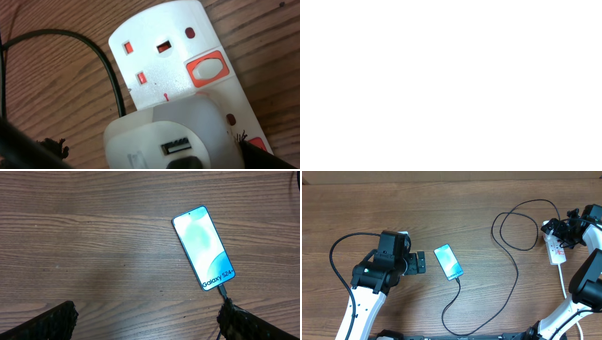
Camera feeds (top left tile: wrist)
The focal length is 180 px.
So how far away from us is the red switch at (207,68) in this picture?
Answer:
10.3 centimeters.
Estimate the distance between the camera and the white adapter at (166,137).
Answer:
7.9 centimeters.
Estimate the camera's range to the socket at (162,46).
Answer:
10.9 centimeters.
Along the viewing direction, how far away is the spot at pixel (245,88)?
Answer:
11.7 centimeters.
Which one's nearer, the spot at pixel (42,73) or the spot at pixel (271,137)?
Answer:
The spot at pixel (271,137).
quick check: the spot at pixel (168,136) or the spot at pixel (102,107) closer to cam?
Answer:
The spot at pixel (168,136).
